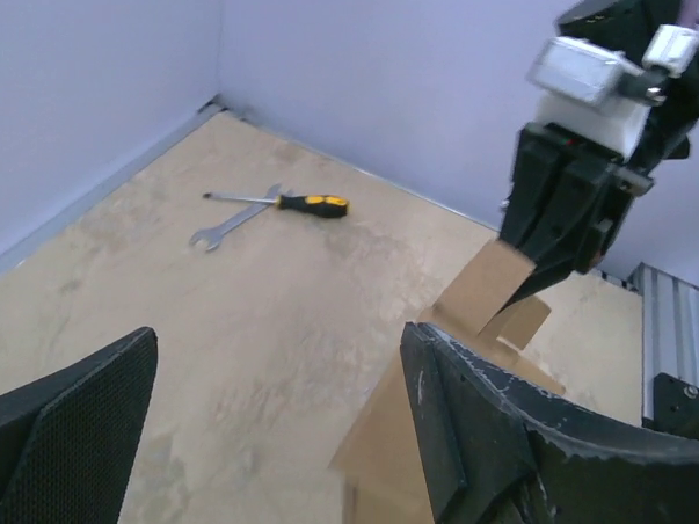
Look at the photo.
### What's the straight-line gap from fingertip to the box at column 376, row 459? Give it in inches.
5.0 inches, roughly.

